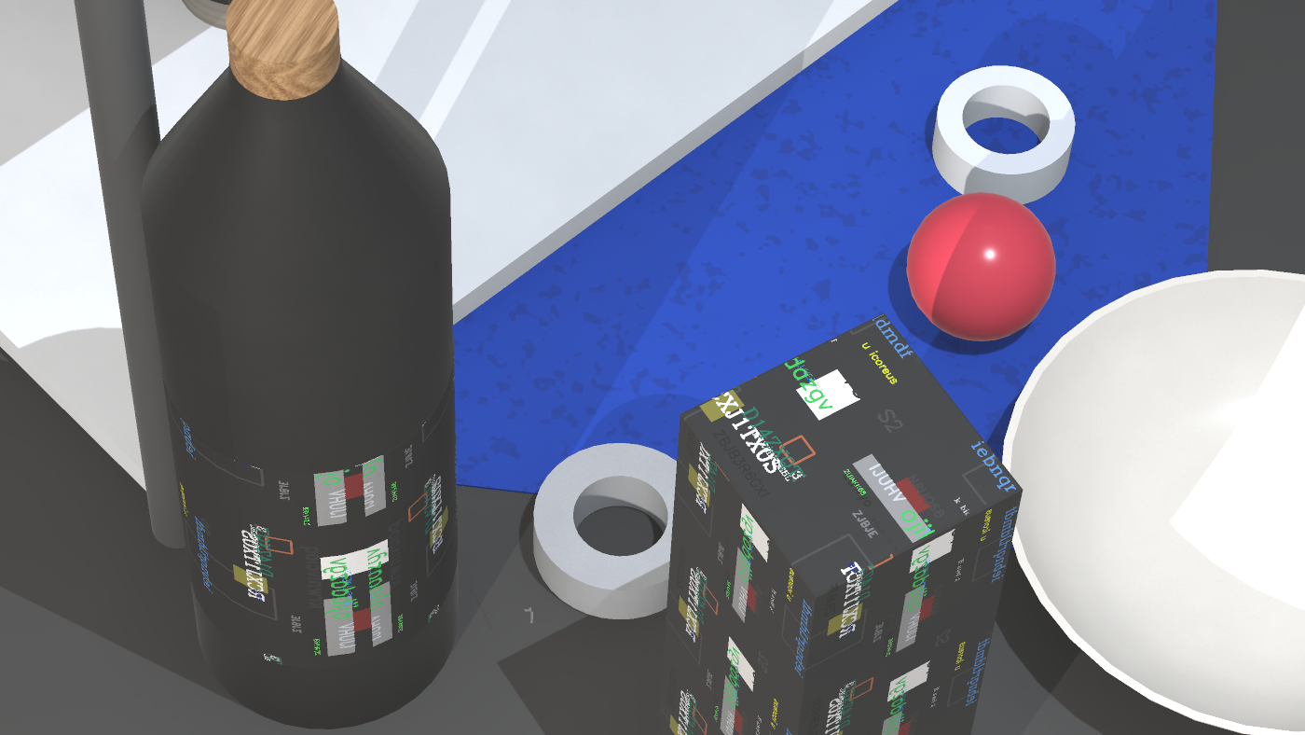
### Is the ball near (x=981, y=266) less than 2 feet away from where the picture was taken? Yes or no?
no

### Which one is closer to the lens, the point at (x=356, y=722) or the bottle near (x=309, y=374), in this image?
bottle near (x=309, y=374)

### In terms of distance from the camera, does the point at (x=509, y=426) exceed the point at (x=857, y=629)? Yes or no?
yes

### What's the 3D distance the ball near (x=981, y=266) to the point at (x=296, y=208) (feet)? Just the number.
1.1

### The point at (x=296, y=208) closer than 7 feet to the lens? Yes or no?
yes

